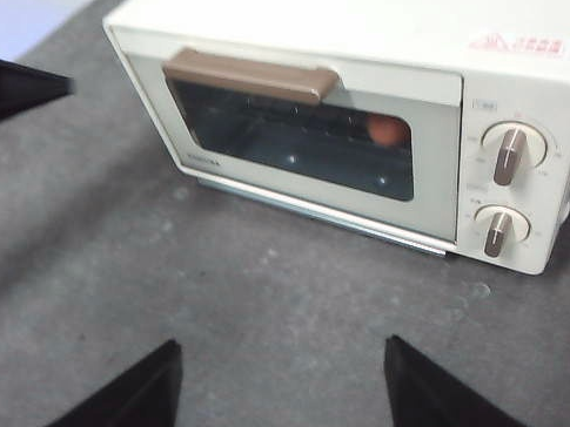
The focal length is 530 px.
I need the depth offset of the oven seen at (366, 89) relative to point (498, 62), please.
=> 5.3cm.
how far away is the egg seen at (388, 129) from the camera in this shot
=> 38.4cm.
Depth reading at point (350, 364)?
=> 41.2cm.
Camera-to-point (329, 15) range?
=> 36.2cm.
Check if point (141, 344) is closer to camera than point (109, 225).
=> Yes.
